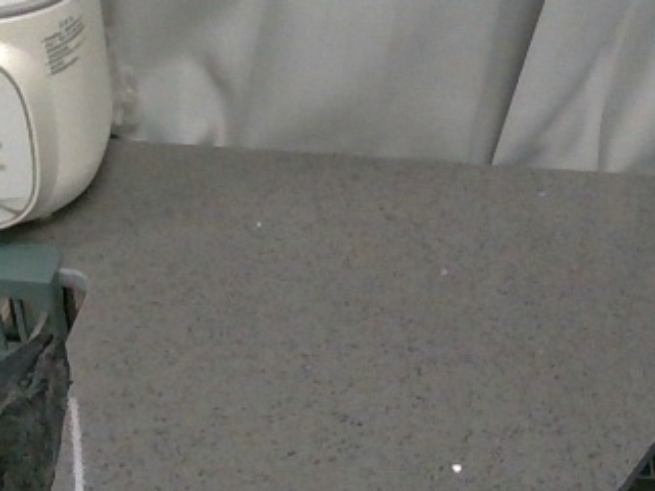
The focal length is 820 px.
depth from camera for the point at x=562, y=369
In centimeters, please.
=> 51 cm
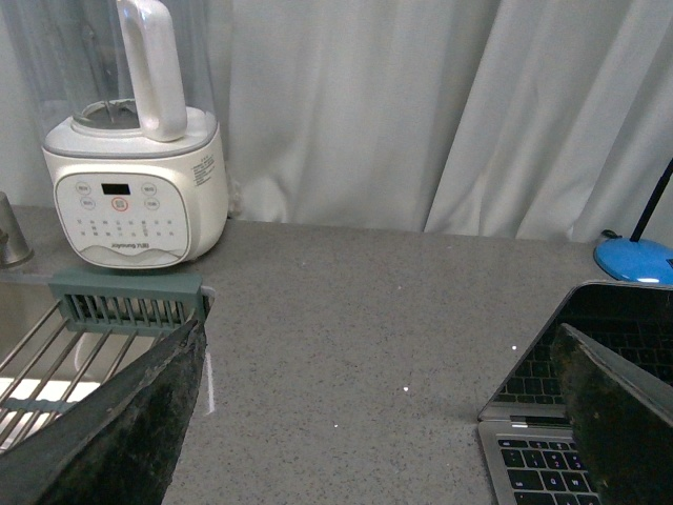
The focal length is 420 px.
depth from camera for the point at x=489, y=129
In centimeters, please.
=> 61 cm
